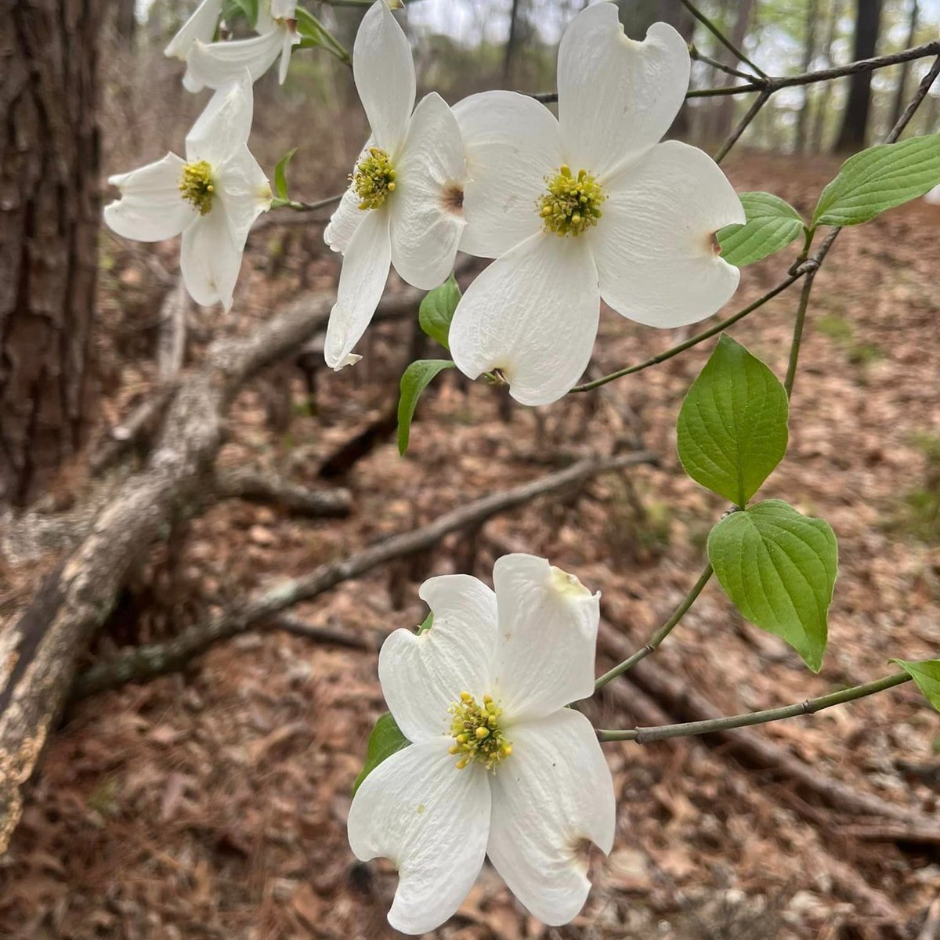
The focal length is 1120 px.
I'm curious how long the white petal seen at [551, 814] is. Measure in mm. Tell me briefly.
The longest visible dimension of the white petal seen at [551, 814] is 57 millimetres.
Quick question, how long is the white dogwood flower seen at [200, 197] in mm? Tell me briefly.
In real life, the white dogwood flower seen at [200, 197] is about 76 millimetres long.
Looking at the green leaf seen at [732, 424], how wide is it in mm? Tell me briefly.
In reality, the green leaf seen at [732, 424] is 30 millimetres wide.
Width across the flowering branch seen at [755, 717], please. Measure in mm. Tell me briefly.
The flowering branch seen at [755, 717] measures 3 millimetres across.
